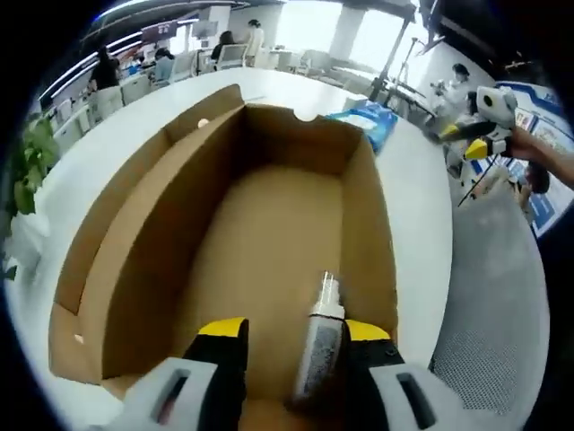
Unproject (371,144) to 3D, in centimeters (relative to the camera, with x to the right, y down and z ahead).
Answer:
(13.8, -16.1, 29.3)

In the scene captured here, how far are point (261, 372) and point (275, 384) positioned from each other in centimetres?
1.7

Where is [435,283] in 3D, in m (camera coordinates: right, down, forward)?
(0.192, 0.068, 0.201)

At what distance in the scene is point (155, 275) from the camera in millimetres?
105

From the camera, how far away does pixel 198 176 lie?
0.15 m

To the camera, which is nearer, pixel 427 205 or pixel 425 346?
pixel 425 346

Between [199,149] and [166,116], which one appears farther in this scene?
[166,116]

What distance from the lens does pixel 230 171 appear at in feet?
0.71

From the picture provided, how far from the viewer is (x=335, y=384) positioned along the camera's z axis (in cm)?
10.6

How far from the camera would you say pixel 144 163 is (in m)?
0.19

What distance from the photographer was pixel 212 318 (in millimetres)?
144

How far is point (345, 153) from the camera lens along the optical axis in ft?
0.75

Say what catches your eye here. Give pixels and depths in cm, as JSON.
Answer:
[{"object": "open box", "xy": [269, 224], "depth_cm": 20.3}, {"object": "small grey spray bottle", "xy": [321, 346], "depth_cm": 12.2}]

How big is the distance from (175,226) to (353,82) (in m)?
2.36

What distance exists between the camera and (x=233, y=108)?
0.639ft

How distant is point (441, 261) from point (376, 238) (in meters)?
0.19

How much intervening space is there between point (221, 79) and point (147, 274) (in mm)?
825

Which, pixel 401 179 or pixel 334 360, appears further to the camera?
pixel 401 179
